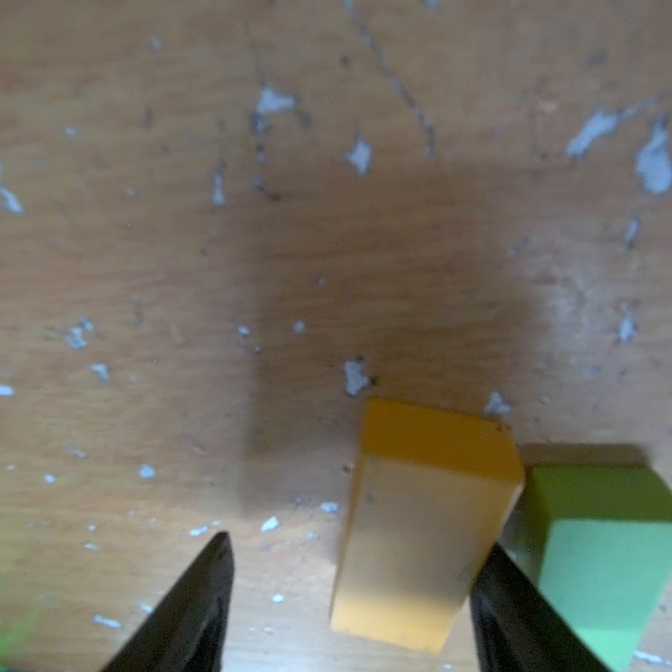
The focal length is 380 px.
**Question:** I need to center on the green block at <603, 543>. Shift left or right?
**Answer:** Easy: right.

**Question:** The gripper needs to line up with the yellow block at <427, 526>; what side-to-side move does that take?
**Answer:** Roughly 1.6 centimetres to the right for the yellow block at <427, 526>.

